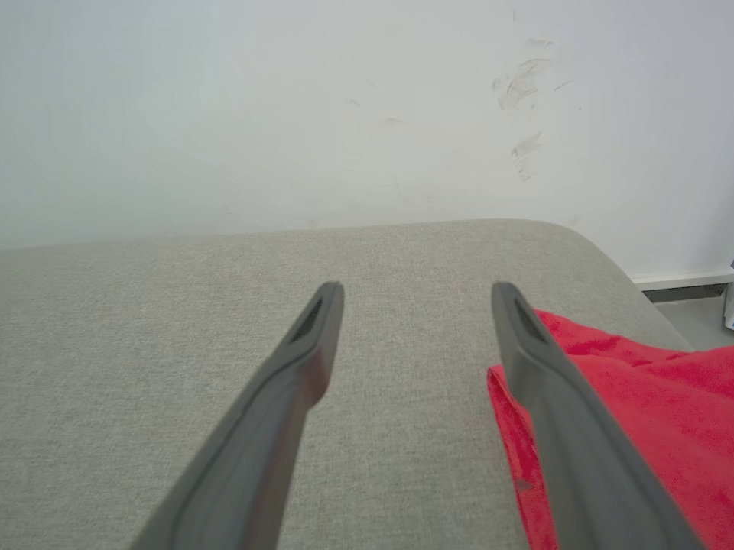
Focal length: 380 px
Q1. Let me know the depth of the garment seen at 690,427.
A1. 0.176 metres

Q2. Estimate depth: the spot at pixel 511,40.
A2. 0.466 metres

Q3. Distance of the garment seen at 690,427 relative to the spot at pixel 511,40?
A3. 0.490 metres

